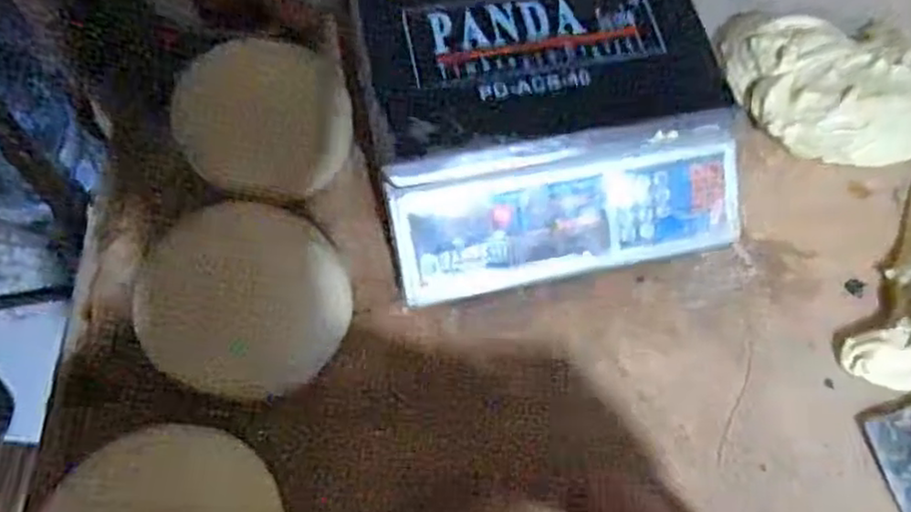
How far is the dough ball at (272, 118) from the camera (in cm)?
66.5
